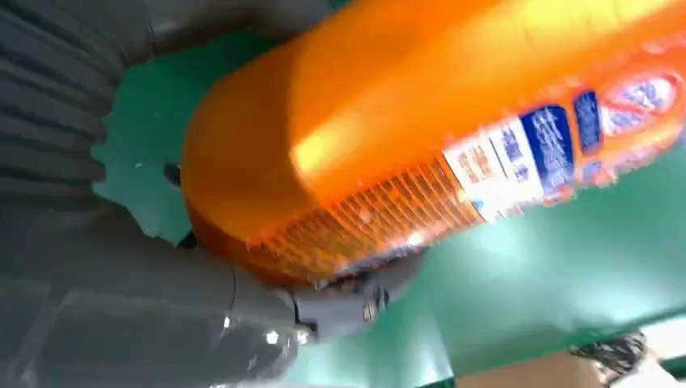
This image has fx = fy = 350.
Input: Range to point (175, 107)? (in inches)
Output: around 6.1 inches
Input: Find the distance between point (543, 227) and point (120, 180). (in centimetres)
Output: around 28.6 centimetres
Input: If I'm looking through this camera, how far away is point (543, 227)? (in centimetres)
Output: around 26.8 centimetres
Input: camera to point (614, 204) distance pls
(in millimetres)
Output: around 256 millimetres
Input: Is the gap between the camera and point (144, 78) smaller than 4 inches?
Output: no
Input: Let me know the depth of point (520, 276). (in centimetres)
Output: around 32.5 centimetres
